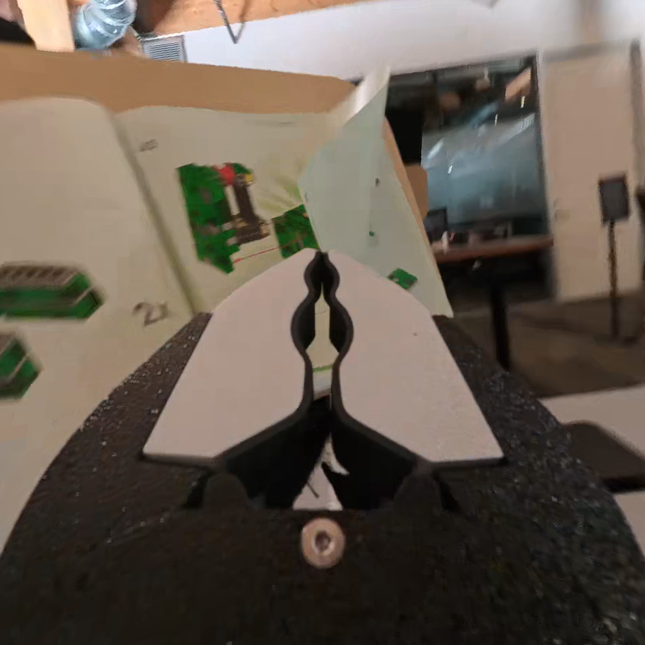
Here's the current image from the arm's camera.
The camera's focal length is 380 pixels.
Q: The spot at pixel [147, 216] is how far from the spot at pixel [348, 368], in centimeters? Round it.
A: Best guess: 15 centimeters.
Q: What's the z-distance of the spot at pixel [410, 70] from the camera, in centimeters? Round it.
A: It's roughly 333 centimeters from the lens.
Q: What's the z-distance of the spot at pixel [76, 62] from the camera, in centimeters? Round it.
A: Close to 20 centimeters.
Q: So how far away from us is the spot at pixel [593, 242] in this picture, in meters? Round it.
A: Depth: 3.78 meters.
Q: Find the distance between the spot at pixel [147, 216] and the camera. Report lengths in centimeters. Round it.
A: It's roughly 18 centimeters from the lens.
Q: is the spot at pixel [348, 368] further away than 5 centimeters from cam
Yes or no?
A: yes
